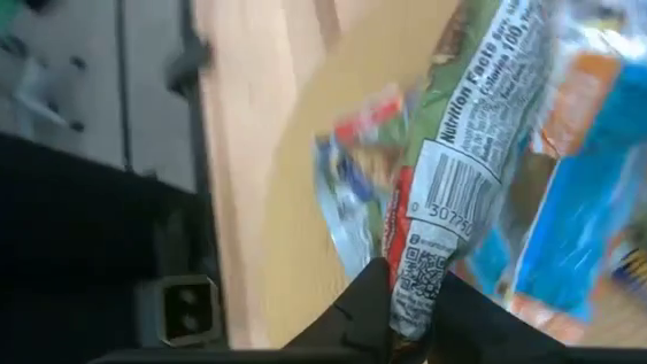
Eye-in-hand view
Before grasping the green-and-silver bar at (467, 161), what lateral and vertical alignment move is needed, in cm? Just the number. Positive means right and down.

+1.3, -3.5

